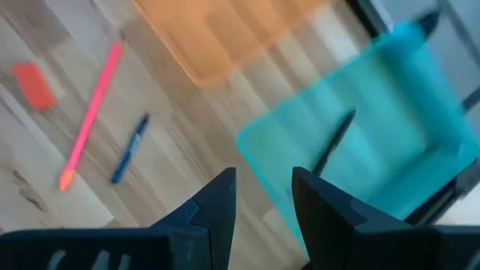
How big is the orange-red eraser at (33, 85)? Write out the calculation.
True size ≈ 5.5 cm
Opposite edges: (21, 63), (46, 108)
Apparent size = √((46 - 21)² + (108 - 63)²) = 51 px
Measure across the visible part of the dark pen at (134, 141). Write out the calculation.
True size ≈ 8.8 cm
Opposite edges: (114, 183), (148, 113)
Apparent size = √((148 - 114)² + (183 - 113)²) = 78 px
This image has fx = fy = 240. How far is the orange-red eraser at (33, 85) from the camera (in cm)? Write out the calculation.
Depth = focal length · true size / apparent size = 240 · 5.5 / 51 = 25.9 cm
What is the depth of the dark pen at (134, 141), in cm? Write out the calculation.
Depth = focal length · true size / apparent size = 240 · 8.8 / 78 = 27.1 cm
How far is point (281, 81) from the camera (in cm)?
32.1
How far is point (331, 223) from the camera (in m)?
0.070
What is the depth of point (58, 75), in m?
0.271
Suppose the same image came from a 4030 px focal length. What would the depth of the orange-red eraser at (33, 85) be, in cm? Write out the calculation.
Depth = focal length · true size / apparent size = 4030 · 5.5 / 51 = 434.6 cm
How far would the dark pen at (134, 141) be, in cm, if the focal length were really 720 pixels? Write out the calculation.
Depth = focal length · true size / apparent size = 720 · 8.8 / 78 = 81.2 cm
